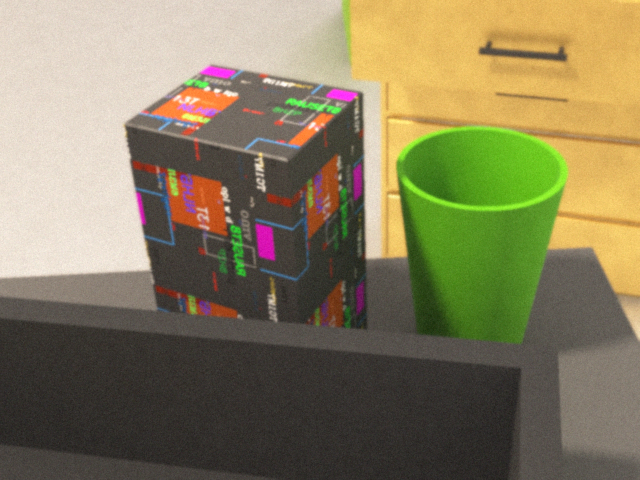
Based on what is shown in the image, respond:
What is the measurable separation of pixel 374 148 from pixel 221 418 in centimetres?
198.5

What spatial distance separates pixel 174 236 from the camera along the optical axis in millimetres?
360

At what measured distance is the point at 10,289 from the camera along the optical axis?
477mm

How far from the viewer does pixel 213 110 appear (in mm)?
345

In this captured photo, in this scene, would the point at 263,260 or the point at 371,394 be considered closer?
the point at 371,394

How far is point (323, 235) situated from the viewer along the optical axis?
1.157 ft

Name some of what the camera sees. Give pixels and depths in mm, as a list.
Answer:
- box (254, 198): 328 mm

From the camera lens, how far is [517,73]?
4.316 ft

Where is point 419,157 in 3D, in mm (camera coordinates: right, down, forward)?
(45, -37, 403)

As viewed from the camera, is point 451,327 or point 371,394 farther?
point 451,327

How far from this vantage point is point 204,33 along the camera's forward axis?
3023mm

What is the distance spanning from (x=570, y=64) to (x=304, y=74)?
150.0cm

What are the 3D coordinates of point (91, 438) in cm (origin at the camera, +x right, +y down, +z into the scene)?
(-9.4, 8.2, 36.6)

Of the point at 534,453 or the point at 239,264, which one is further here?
the point at 239,264

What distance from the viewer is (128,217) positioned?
2071 mm

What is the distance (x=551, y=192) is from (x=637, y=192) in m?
1.343

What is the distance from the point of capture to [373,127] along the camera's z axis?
239.5 centimetres

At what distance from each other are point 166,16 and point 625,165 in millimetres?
2041
